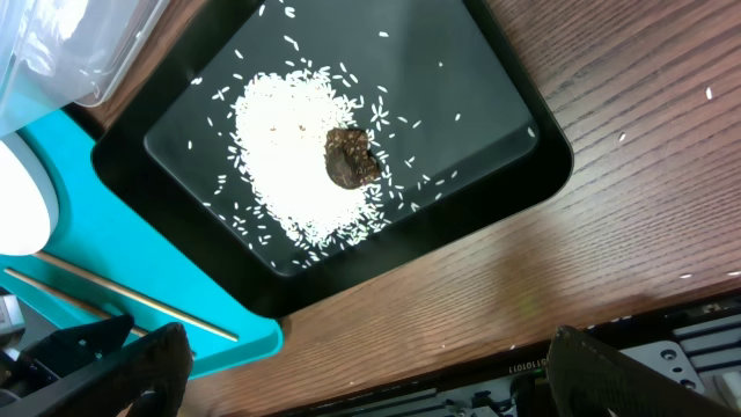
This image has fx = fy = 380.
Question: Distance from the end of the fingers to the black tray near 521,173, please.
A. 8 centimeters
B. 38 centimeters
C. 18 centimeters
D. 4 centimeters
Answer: C

